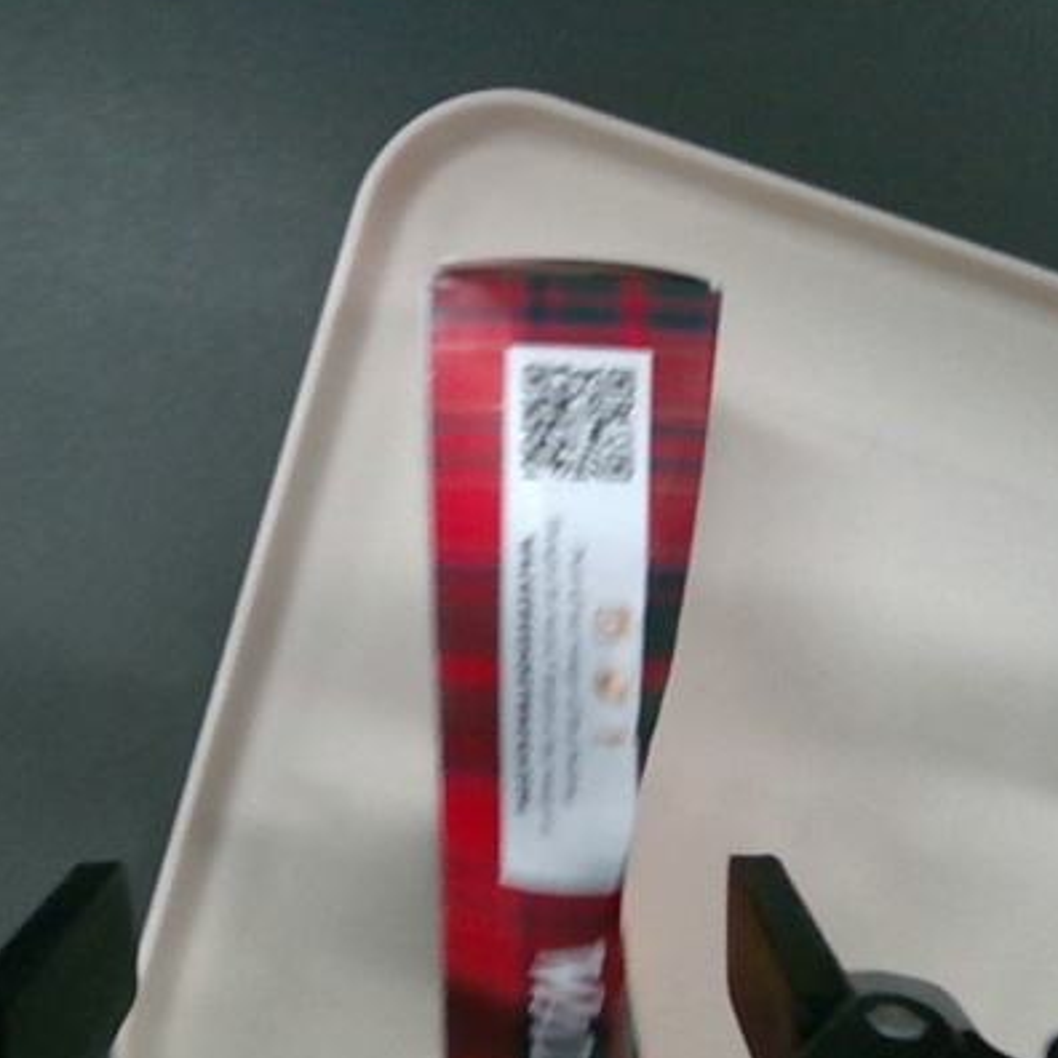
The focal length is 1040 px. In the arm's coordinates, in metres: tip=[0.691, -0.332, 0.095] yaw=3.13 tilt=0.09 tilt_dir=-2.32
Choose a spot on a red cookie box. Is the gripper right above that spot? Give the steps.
Red cookie box: pixel (559, 792)
Spot straight below the gripper: (422, 866)
Gap right in the picture: about 0.018 m
Gap up in the picture: about 0.023 m
Picture right, in the arm's axes = (cos(yaw), sin(yaw)) = (cos(3.13), sin(3.13)) = (-1.000, 0.012)
Picture up, in the arm's axes = (-sin(yaw), cos(yaw)) = (-0.012, -1.000)
Move = gap right * picture right + gap up * picture up = 0.018 * (-1.000, 0.012) + 0.023 * (-0.012, -1.000) = (-0.018, -0.023) m
New position = tip + move = (0.691, -0.332) + (-0.018, -0.023) = (0.673, -0.355) m
Length of the move = sqrt((-0.018)^2 + (-0.023)^2) = 0.029 m
Lined up (within 0.02 m)? 0.029 >= 0.02, so no
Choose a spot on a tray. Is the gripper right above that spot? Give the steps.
Tray: pixel (973, 655)
Spot straight below the gripper: (422, 866)
Gap right in the picture: about 0.136 m
Gap up in the picture: about 0.012 m
Picture right, in the arm's axes = (cos(yaw), sin(yaw)) = (cos(3.13), sin(3.13)) = (-1.000, 0.012)
Picture up, in the arm's axes = (-sin(yaw), cos(yaw)) = (-0.012, -1.000)
Move = gap right * picture right + gap up * picture up = 0.136 * (-1.000, 0.012) + 0.012 * (-0.012, -1.000) = (-0.136, -0.010) m
New position = tip + move = (0.691, -0.332) + (-0.136, -0.010) = (0.555, -0.342) m
Length of the move = sqrt((-0.136)^2 + (-0.010)^2) = 0.136 m
Lined up (within 0.02 m)? 0.136 >= 0.02, so no
